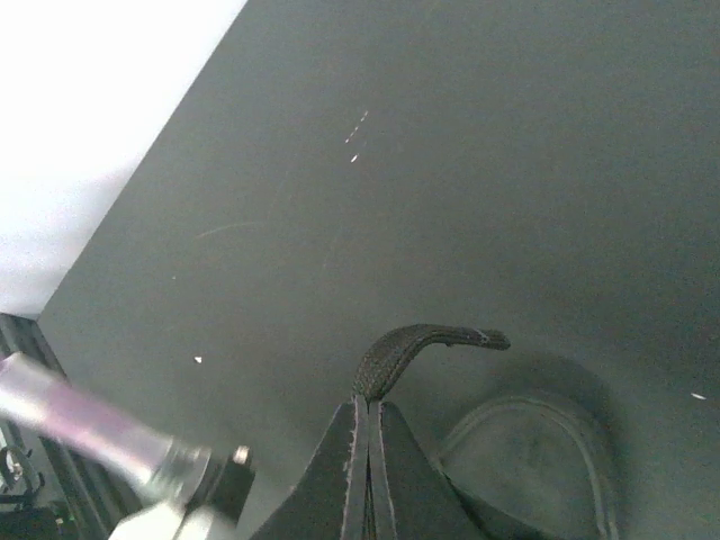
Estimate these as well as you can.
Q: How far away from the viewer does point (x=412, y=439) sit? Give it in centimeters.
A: 7.7 cm.
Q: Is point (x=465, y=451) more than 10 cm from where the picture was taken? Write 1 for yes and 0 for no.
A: 1
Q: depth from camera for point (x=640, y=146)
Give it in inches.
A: 9.6 in.
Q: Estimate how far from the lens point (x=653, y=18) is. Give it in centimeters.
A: 26.5 cm.
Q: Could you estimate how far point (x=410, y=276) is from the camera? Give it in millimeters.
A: 287 mm.
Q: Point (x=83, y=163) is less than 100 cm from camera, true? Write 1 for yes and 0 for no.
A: 1
